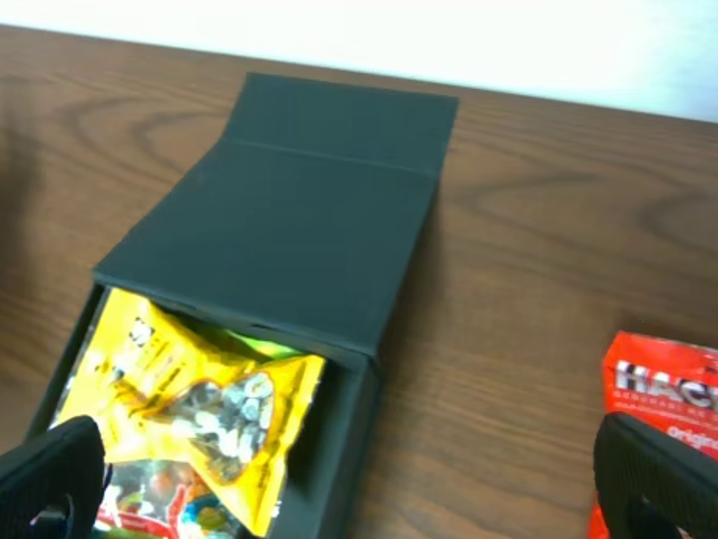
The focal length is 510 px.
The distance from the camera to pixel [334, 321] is 0.300 m.
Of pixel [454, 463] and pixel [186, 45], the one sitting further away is pixel [186, 45].
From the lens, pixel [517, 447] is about 0.331 m away.
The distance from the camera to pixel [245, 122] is 0.455 m.
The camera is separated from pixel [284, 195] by 0.395 m.
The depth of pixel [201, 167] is 0.420 m.
